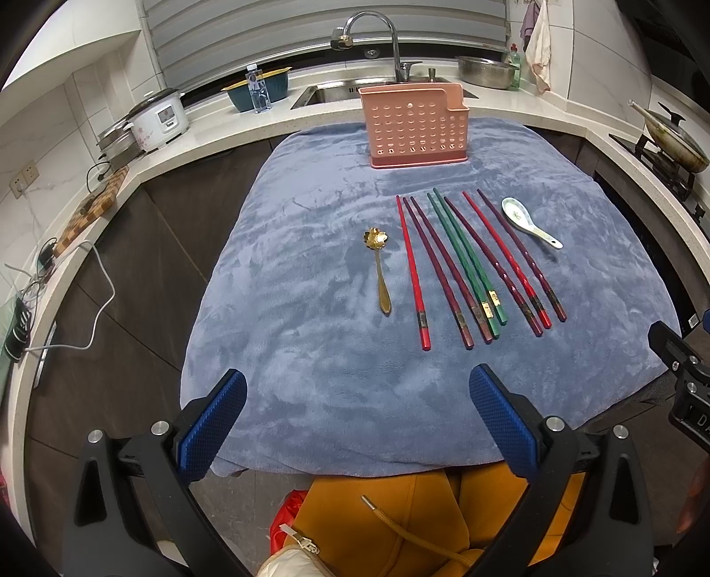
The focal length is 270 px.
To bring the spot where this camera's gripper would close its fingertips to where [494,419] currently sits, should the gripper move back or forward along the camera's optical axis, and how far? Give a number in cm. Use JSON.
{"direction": "back", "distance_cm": 4.6}

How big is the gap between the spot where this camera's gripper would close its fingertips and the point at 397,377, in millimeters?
115

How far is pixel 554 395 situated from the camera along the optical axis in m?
0.191

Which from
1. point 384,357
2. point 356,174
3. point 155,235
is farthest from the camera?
point 155,235

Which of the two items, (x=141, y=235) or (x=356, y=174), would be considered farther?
(x=141, y=235)

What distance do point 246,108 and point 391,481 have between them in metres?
1.103

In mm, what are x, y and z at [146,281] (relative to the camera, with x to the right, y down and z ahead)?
(-714, -24, 734)

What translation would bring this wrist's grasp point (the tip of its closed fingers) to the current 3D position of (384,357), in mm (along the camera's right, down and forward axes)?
(27, 29, 113)

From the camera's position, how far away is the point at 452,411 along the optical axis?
0.665 ft

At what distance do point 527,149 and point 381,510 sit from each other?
2.266 ft

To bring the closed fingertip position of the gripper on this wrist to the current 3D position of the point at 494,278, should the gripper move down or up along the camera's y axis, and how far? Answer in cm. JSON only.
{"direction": "up", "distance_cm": 4.6}

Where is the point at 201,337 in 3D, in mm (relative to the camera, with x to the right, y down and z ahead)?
(-179, 58, 277)

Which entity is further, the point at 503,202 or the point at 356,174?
the point at 356,174

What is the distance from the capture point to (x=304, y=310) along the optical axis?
11.33 inches

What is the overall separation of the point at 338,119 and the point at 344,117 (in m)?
0.015

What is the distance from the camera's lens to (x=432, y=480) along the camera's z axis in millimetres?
207

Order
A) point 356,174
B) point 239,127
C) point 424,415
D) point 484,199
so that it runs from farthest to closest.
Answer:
1. point 239,127
2. point 356,174
3. point 484,199
4. point 424,415

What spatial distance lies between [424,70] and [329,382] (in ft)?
4.127

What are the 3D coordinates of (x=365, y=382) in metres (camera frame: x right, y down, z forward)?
(0.009, 0.083, 0.230)

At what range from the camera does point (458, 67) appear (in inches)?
31.49

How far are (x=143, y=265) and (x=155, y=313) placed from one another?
174 millimetres

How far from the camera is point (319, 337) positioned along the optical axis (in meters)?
0.265

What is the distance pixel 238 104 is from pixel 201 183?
343mm

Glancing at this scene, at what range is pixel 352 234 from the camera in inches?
13.72

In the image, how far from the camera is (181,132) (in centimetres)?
82.5

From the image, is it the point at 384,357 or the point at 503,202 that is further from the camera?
the point at 503,202

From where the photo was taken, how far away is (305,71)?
936mm
